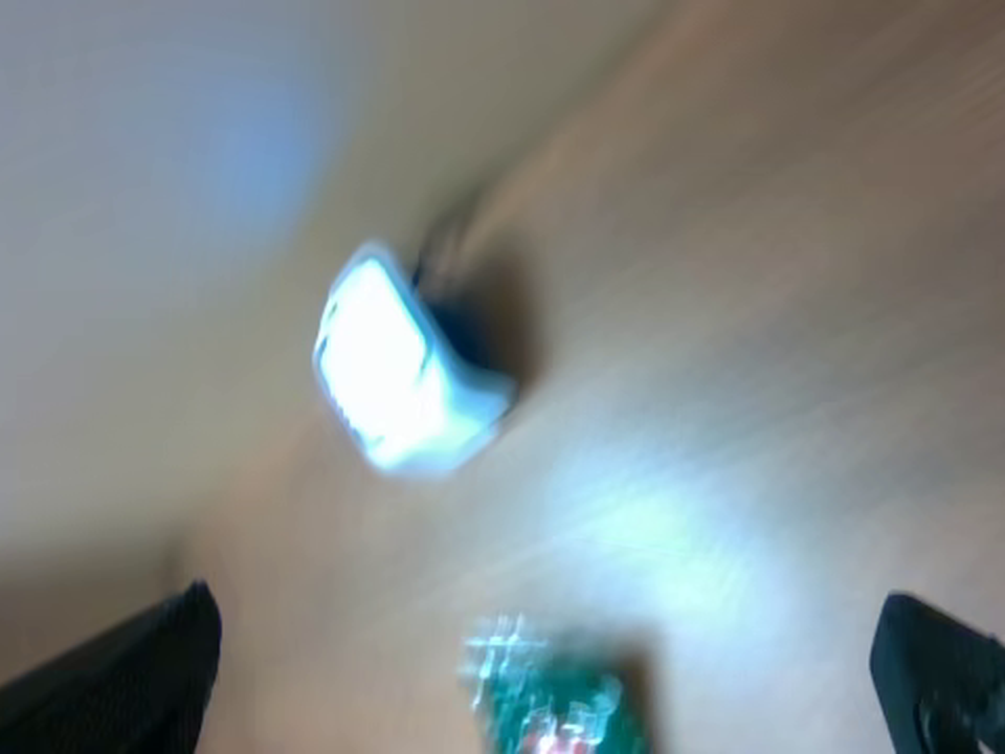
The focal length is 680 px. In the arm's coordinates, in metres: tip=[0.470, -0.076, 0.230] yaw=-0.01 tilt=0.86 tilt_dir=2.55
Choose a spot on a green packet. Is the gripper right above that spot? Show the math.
Green packet: at (549, 702)
Spot straight below the gripper: (977, 464)
Offset right in the picture ~ -0.228 m
Offset up in the picture ~ -0.169 m
Picture right, in the arm's axes = (cos(yaw), sin(yaw)) = (cos(-0.01), sin(-0.01)) = (1.000, -0.010)
Picture up, in the arm's axes = (-sin(yaw), cos(yaw)) = (0.010, 1.000)
Move = offset right * picture right + offset up * picture up = -0.228 * (1.000, -0.010) + (-0.169) * (0.010, 1.000) = (-0.230, -0.167) m
Goal = tip + move = (0.470, -0.076) + (-0.230, -0.167) = (0.240, -0.243) m
Distance to move = sqrt((-0.230)**2 + (-0.167)**2) = 0.284 m
Lined up (within 0.02 m)? 0.284 >= 0.02, so no
